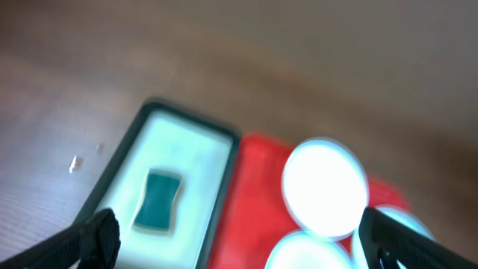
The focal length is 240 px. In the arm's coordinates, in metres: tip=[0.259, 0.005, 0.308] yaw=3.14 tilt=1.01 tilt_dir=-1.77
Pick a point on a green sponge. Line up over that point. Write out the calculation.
Green sponge: at (153, 217)
Spot straight below the gripper: (173, 260)
Gap right in the picture ≈ -0.039 m
Gap up in the picture ≈ 0.058 m
Picture right, in the arm's axes = (cos(yaw), sin(yaw)) = (cos(3.14), sin(3.14)) = (-1.000, 0.002)
Picture up, in the arm's axes = (-sin(yaw), cos(yaw)) = (-0.002, -1.000)
Move = gap right × picture right + gap up × picture up = -0.039 × (-1.000, 0.002) + 0.058 × (-0.002, -1.000) = (0.039, -0.058) m
New position = tip + move = (0.259, 0.005) + (0.039, -0.058) = (0.298, -0.053) m
Distance to move = √(0.039² + (-0.058)²) = 0.070 m
Lined up before moving (within 0.02 m)? 0.070 ≥ 0.02, so no
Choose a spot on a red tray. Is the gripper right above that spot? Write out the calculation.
Red tray: at (256, 223)
Spot straight below the gripper: (173, 260)
Gap right in the picture ≈ 0.134 m
Gap up in the picture ≈ 0.061 m
Picture right, in the arm's axes = (cos(yaw), sin(yaw)) = (cos(3.14), sin(3.14)) = (-1.000, 0.002)
Picture up, in the arm's axes = (-sin(yaw), cos(yaw)) = (-0.002, -1.000)
Move = gap right × picture right + gap up × picture up = 0.134 × (-1.000, 0.002) + 0.061 × (-0.002, -1.000) = (-0.134, -0.061) m
New position = tip + move = (0.259, 0.005) + (-0.134, -0.061) = (0.125, -0.056) m
Distance to move = √((-0.134)² + (-0.061)²) = 0.147 m
Lined up (within 0.02 m)? 0.147 ≥ 0.02, so no
